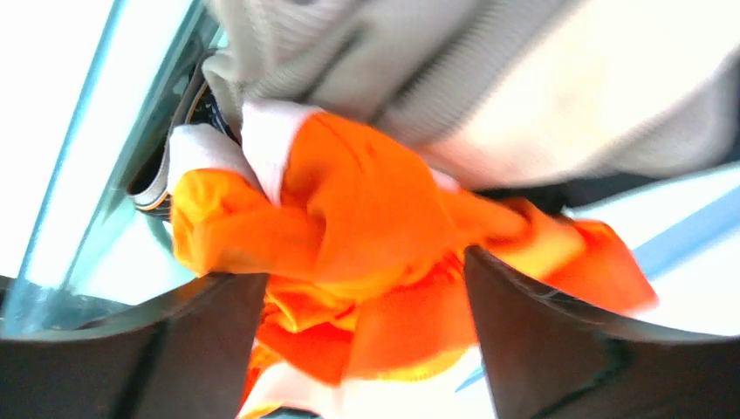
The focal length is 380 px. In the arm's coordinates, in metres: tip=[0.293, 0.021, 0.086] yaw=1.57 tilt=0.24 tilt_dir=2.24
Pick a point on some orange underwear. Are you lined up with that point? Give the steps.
Orange underwear: at (349, 201)
Going straight down, the gripper lands at: (336, 142)
Offset right in the image: about -0.007 m, after correcting for the viewing angle (in raw pixels, the point is right of the landing spot)
Offset up in the image: about 0.049 m, after correcting for the viewing angle (in raw pixels, the point is below the landing spot)
Image right, in the arm's axes = (cos(yaw), sin(yaw)) = (cos(1.57), sin(1.57)) = (0.001, 1.000)
Image up, in the arm's axes = (-sin(yaw), cos(yaw)) = (-1.000, 0.001)
Move = offset right * image right + offset up * image up = -0.007 * (0.001, 1.000) + 0.049 * (-1.000, 0.001) = (-0.049, -0.007) m
Target = tip + move = (0.293, 0.021) + (-0.049, -0.007) = (0.244, 0.014) m
Distance to move = sqrt((-0.049)^2 + (-0.007)^2) = 0.049 m
Lined up (within 0.02 m)? 0.049 >= 0.02, so no
